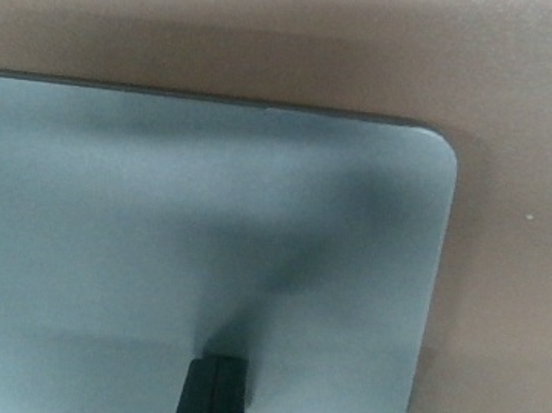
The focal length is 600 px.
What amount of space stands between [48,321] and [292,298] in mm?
69

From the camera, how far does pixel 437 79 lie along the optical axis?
0.14m

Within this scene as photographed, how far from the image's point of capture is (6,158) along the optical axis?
14.9 cm

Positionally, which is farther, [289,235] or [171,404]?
[171,404]

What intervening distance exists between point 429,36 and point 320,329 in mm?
77

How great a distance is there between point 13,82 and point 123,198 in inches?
1.54

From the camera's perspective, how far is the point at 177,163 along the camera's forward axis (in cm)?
14.3

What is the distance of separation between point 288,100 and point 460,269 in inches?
2.45

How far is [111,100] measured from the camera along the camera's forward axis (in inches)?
5.52

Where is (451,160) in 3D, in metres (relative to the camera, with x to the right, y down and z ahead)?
(0.039, -0.010, 0.135)

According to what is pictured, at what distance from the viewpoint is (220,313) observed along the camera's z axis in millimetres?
157

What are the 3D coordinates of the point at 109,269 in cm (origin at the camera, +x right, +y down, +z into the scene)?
(-4.4, 1.7, 15.6)

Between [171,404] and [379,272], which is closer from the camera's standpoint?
[379,272]

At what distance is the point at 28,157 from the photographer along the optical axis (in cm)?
14.8

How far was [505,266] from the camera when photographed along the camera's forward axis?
0.504ft

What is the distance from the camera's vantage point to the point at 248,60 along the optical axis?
14.3 centimetres

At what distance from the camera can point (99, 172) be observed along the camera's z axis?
147 millimetres

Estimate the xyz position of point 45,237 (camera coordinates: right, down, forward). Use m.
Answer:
(-0.061, 0.008, 0.155)

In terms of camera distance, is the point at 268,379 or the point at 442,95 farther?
the point at 268,379

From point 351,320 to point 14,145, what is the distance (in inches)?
3.77

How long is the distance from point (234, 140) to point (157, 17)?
3.6cm
